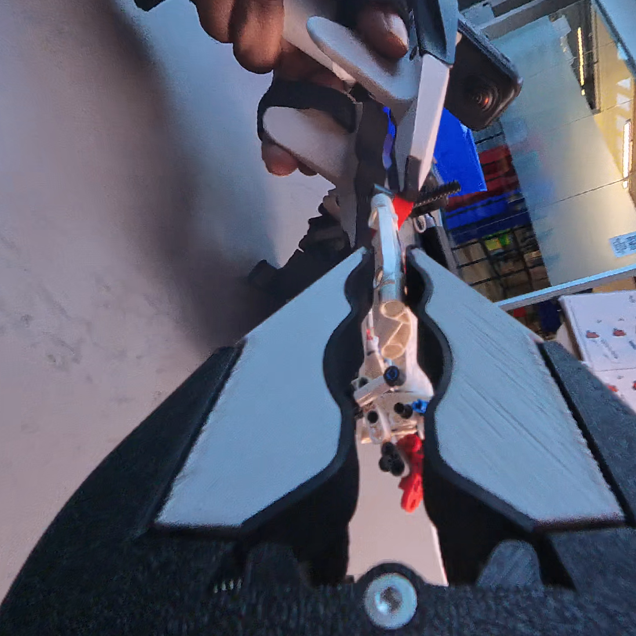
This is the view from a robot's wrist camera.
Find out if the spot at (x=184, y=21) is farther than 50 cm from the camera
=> no
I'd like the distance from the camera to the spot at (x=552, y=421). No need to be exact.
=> 7 cm
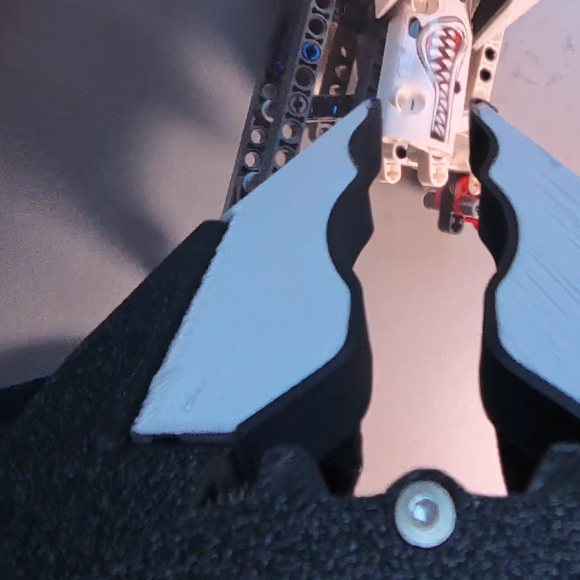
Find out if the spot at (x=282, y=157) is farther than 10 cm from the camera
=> yes
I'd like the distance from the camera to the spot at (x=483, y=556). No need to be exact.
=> 5 cm
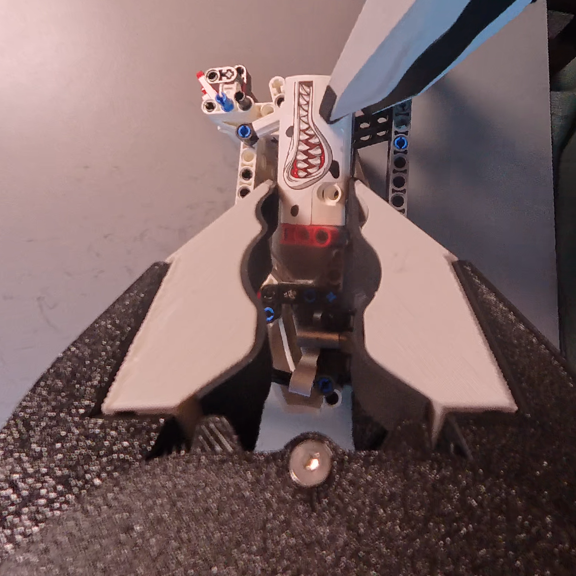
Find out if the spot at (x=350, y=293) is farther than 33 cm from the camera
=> no
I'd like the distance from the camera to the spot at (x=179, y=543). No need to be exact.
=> 5 cm
